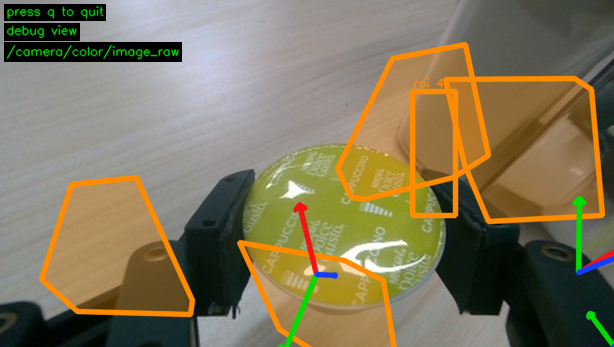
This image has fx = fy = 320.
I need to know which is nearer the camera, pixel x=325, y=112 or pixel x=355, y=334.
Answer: Pixel x=355, y=334.
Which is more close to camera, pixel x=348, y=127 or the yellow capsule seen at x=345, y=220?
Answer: The yellow capsule seen at x=345, y=220.
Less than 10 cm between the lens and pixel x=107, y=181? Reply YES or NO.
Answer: NO.
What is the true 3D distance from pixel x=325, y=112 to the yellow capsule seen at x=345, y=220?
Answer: Around 18.5 cm.
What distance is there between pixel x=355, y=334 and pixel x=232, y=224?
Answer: Around 11.3 cm.
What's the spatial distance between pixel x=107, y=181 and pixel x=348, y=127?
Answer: Around 16.6 cm.
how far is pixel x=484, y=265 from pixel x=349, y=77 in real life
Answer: Around 24.1 cm.
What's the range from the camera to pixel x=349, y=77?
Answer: Around 28.5 cm.
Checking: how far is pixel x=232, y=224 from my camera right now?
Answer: Around 7.4 cm.
